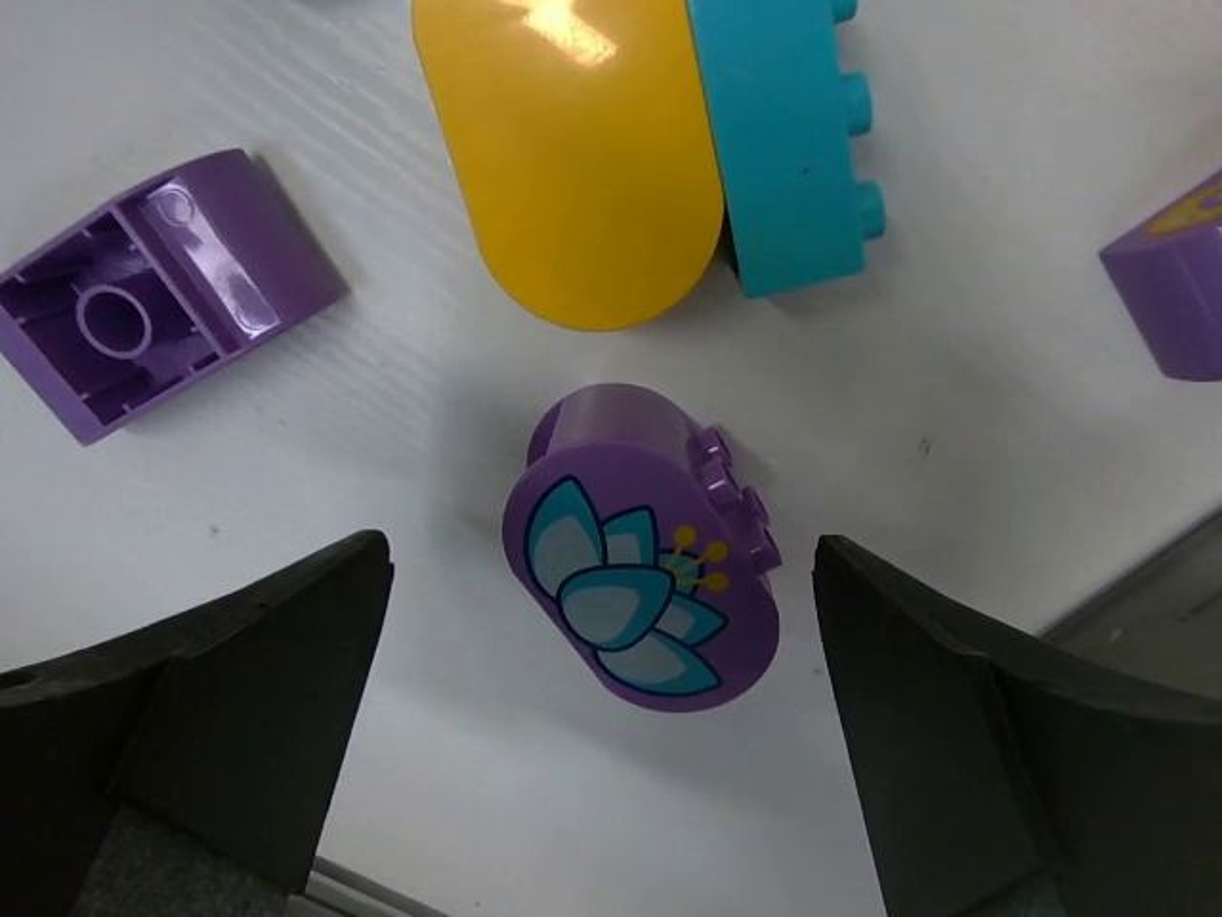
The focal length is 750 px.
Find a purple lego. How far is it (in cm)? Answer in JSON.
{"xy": [197, 266], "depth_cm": 12.9}
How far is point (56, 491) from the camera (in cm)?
17.1
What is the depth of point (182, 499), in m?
0.17
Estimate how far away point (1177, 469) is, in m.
0.16
